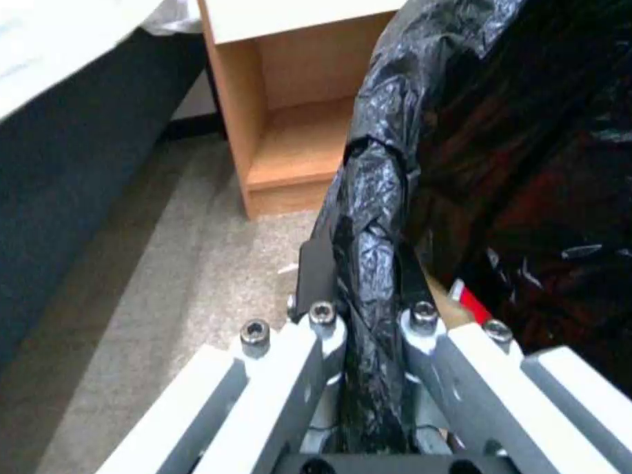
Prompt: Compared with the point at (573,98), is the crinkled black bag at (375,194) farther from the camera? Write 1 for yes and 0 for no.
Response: 0

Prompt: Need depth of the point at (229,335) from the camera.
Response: roughly 0.562 m

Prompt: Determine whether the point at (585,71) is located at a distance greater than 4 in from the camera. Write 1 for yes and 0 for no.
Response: 1

